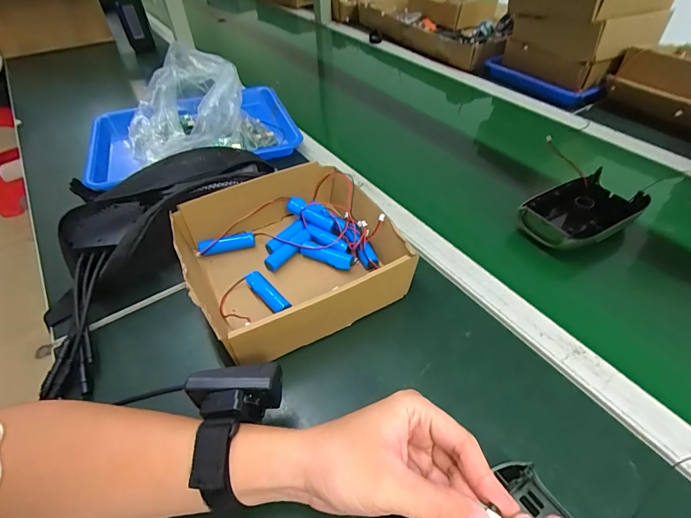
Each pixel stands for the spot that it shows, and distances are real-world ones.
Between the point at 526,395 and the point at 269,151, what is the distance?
50.1 cm

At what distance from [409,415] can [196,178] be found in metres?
0.39

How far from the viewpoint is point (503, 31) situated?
39.37 inches

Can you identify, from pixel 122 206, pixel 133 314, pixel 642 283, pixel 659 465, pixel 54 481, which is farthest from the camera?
pixel 642 283

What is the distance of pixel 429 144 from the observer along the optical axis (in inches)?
44.00

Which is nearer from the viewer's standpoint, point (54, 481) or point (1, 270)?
point (54, 481)

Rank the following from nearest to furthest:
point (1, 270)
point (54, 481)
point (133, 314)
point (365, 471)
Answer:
point (365, 471), point (54, 481), point (133, 314), point (1, 270)

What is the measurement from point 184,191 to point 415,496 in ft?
1.33

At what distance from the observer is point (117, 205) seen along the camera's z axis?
477mm

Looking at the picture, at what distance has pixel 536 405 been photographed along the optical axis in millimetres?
339

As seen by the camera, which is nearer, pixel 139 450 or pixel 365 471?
pixel 365 471

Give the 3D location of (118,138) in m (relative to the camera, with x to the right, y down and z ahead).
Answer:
(-0.428, -0.227, 0.718)

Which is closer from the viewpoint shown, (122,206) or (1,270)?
(122,206)

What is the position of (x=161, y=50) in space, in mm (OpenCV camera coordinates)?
(-518, -589, 1076)

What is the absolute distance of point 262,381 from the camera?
0.943 feet

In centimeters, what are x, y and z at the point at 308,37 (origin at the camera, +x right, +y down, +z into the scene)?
(-14.1, -85.4, 146.8)

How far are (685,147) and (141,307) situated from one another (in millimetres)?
907

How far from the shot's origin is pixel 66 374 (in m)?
0.36

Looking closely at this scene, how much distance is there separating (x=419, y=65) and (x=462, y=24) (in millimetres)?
211

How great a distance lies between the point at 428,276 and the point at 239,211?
244mm

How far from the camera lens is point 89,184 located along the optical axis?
0.55 metres

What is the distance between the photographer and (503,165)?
1000 millimetres

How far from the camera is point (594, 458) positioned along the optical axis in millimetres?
309
